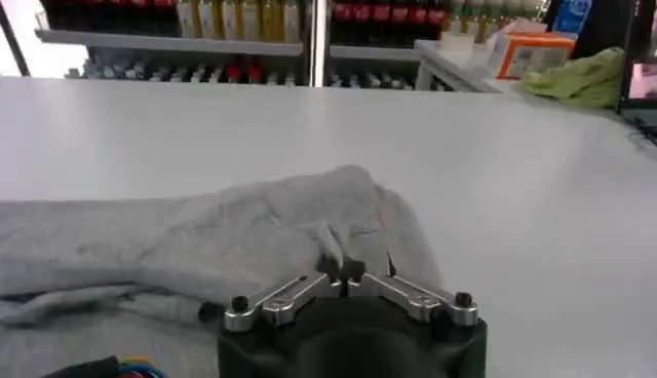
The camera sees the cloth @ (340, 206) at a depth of 10.4in.
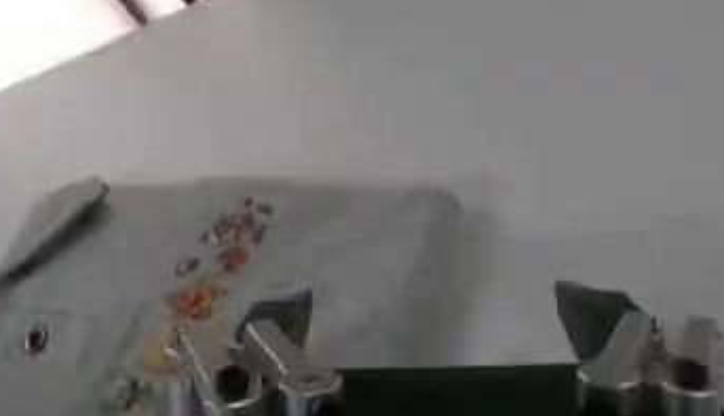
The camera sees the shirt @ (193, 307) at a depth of 12.4in.
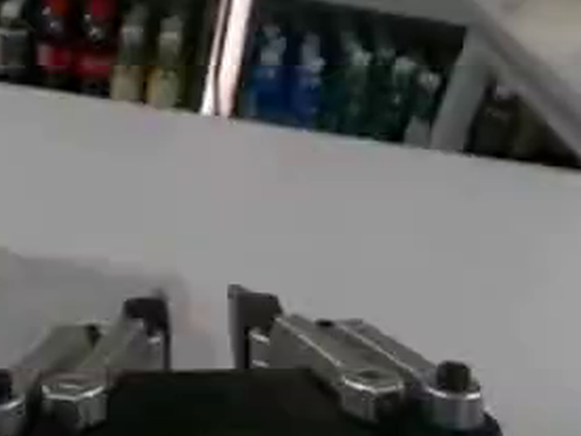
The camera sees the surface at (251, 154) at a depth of 18.0in.
